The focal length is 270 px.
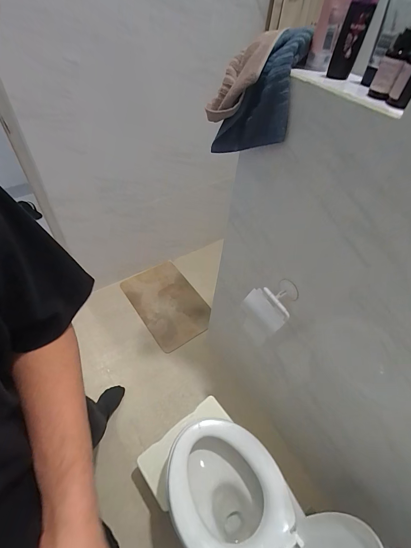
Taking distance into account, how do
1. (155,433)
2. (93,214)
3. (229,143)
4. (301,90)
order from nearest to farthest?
1. (301,90)
2. (229,143)
3. (155,433)
4. (93,214)

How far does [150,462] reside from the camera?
3.524ft

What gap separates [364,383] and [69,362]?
3.638ft

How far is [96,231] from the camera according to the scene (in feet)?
5.631

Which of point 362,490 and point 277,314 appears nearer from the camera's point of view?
point 277,314

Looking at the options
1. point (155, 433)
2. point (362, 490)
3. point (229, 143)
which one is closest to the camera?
point (229, 143)

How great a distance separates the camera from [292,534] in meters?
0.771

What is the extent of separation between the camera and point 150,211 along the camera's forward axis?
1685 mm

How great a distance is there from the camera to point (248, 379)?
1.374 metres

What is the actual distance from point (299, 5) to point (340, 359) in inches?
54.98

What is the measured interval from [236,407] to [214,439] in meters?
0.382

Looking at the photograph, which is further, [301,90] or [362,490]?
[362,490]

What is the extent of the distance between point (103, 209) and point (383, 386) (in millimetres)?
1572

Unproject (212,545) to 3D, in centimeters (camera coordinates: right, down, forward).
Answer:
(2.0, 75.9, 76.6)

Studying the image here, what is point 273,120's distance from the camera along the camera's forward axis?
59.8 centimetres

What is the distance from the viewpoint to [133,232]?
1.720 m

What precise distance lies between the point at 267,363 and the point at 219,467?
1.644 ft

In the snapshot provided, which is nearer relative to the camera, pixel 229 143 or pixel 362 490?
pixel 229 143

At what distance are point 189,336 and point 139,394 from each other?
39.0 centimetres

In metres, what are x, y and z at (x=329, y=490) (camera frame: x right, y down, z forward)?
(0.454, 0.793, 1.003)

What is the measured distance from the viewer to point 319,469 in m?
1.066

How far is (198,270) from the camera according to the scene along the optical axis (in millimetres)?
2015

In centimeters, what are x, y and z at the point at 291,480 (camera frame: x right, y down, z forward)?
(34.5, 82.8, 110.0)
